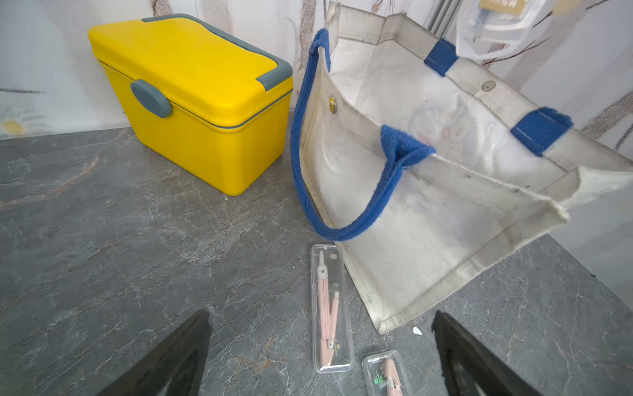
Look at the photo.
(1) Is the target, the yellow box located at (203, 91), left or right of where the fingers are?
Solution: left
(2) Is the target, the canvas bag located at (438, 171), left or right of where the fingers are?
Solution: right
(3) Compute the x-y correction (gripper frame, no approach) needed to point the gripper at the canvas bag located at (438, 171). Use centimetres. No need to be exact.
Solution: right: 7, up: 4
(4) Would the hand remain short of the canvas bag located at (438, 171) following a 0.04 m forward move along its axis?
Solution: yes
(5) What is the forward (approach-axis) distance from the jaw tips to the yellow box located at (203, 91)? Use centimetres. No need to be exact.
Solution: 19
